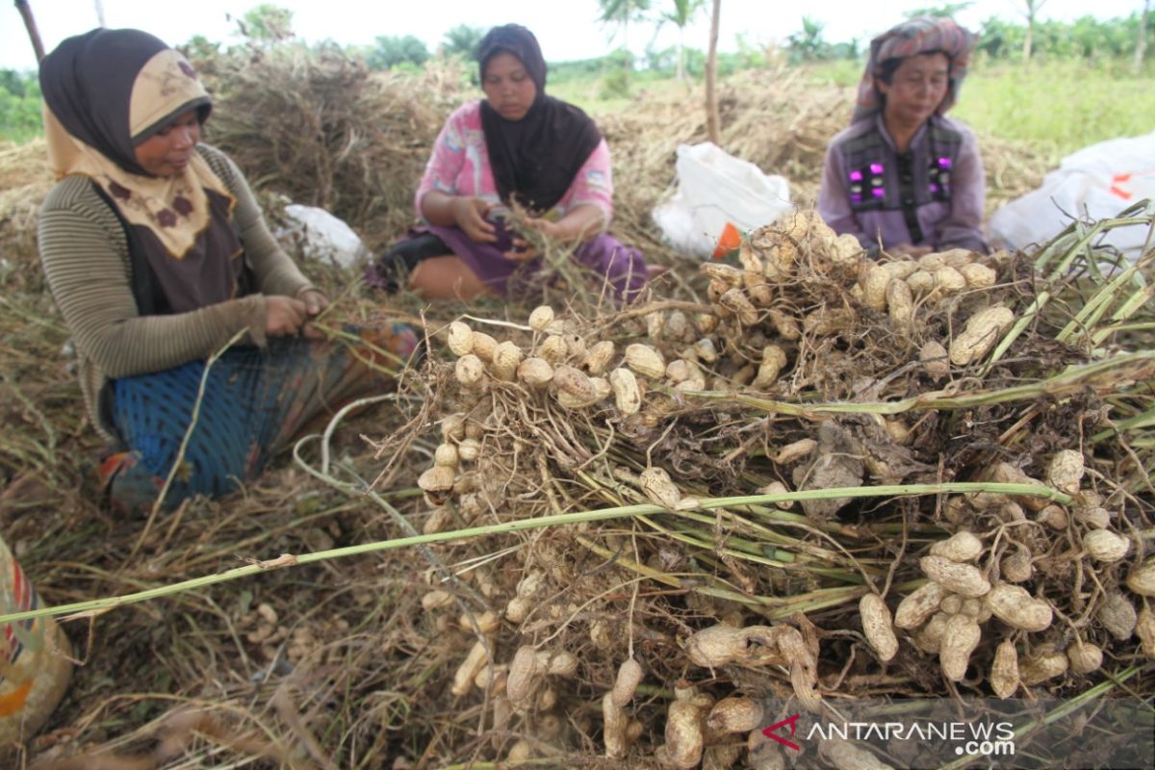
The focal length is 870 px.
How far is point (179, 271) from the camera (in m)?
1.698
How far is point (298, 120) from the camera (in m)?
3.014
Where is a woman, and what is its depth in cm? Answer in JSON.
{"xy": [173, 282], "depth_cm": 169.8}
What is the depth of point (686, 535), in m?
0.925
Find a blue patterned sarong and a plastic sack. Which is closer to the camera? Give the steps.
Blue patterned sarong: at (235, 412), depth ~ 174.0 cm
Plastic sack: at (718, 201), depth ~ 235.9 cm
Depths: 174.0 < 235.9
Answer: blue patterned sarong
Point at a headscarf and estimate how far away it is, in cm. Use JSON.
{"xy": [103, 151], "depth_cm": 159.6}
